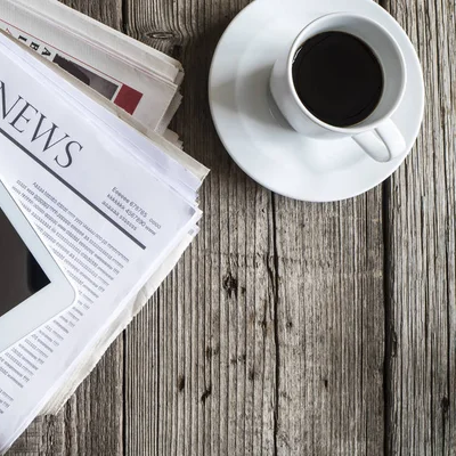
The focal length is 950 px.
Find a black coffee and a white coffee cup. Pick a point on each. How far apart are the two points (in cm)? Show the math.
Black coffee: pixel (338, 78), depth ≈ 56.9 cm
White coffee cup: pixel (390, 99), depth ≈ 55.6 cm
Offset across the image ≈ 3.1 cm
Depth offset = 56.9 - 55.6 = 1.3 cm
Total distance = sqrt(offset across the image^2 + depth offset^2) = sqrt(3.1^2 + 1.3^2) = 3.4 cm
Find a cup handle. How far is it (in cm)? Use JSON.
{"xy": [382, 141], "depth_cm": 55.4}
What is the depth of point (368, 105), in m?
0.567
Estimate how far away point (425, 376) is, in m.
0.623
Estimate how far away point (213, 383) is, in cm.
62.2
